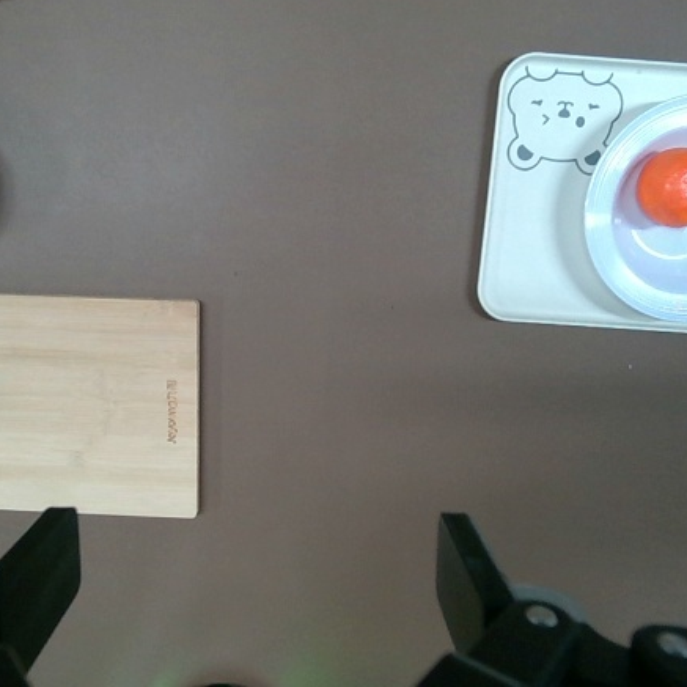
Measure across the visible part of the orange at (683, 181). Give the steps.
Physical span ≈ 7.3 cm
Edge pixels: (683, 148), (683, 225)
Apparent span = 225 - 148 = 77 px
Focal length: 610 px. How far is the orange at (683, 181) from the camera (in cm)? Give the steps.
Distance from the camera = focal length * physical span / apparent span = 610 * 7.3 / 77 = 57.8 cm
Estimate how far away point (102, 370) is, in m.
0.64
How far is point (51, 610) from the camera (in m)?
0.14
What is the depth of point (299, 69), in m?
0.60
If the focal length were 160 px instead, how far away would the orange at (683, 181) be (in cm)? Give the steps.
Distance from the camera = focal length * physical span / apparent span = 160 * 7.3 / 77 = 15.2 cm
